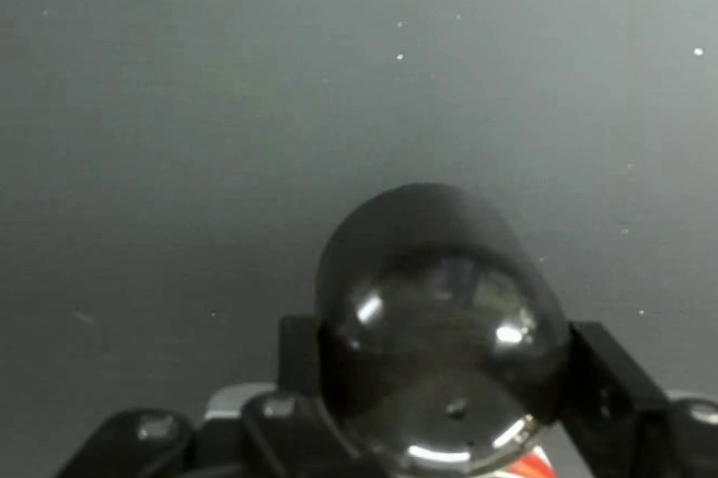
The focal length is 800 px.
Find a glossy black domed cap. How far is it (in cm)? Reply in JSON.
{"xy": [442, 324], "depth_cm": 14.8}
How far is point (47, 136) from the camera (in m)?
0.364
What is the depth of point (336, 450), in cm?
11.1
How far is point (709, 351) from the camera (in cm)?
37.3
